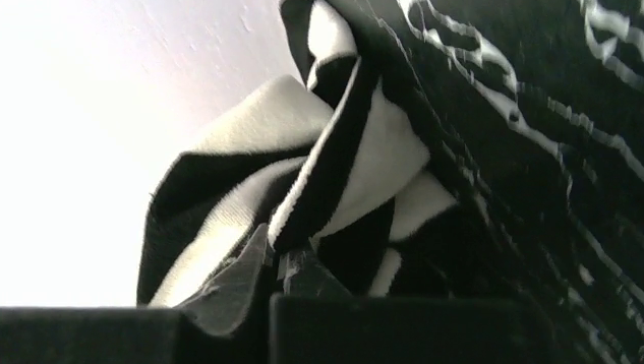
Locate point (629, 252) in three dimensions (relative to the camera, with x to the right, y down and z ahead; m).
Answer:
(0.094, 0.022, 0.138)

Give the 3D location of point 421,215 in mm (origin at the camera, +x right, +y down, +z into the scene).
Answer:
(53, 18, 238)

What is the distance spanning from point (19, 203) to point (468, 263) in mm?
438

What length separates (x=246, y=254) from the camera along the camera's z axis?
4.36 inches

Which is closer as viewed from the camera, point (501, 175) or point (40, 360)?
point (40, 360)

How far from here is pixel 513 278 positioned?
0.773 feet

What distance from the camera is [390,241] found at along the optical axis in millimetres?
226

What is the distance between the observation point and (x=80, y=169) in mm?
445

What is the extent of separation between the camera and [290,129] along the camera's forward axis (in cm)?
22.5

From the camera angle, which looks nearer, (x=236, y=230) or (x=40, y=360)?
(x=40, y=360)

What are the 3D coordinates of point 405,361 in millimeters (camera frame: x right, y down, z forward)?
(6, 13, 31)

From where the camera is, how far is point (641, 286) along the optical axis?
14.1 centimetres

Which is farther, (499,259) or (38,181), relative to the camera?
(38,181)

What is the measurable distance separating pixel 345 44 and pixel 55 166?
1.076 ft

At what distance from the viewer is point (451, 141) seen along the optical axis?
22.1 cm

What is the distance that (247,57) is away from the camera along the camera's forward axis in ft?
1.374

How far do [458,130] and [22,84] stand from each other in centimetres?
31.8

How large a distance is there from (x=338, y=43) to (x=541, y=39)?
14.8cm

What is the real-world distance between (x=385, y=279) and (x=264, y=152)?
87 mm

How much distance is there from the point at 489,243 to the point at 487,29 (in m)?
0.133

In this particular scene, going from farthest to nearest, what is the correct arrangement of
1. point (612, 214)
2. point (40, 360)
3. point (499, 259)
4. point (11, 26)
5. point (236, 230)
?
point (11, 26), point (499, 259), point (236, 230), point (612, 214), point (40, 360)

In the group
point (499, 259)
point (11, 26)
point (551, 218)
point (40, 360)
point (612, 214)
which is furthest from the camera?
point (11, 26)

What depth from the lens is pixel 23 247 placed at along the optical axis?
0.518m
